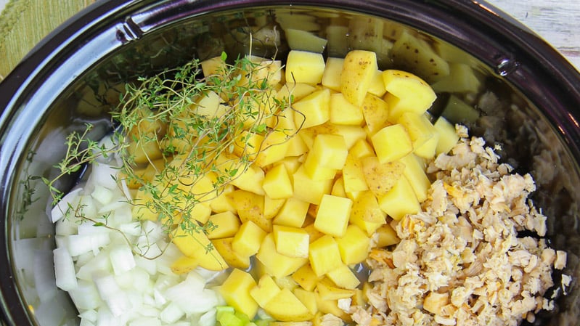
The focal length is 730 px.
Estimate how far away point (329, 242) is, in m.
0.328
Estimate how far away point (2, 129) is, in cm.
28.2
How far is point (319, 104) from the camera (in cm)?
31.9
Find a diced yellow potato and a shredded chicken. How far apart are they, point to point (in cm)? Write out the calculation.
Diced yellow potato: at (358, 75), depth ≈ 31.3 cm
Shredded chicken: at (452, 284), depth ≈ 32.1 cm
Difference across the image ≈ 10.0 cm
Depth difference = 32.1 - 31.3 = 0.8 cm
Distance = sqrt(difference across the image^2 + depth difference^2) = sqrt(10.0^2 + 0.8^2) = 10.0 cm
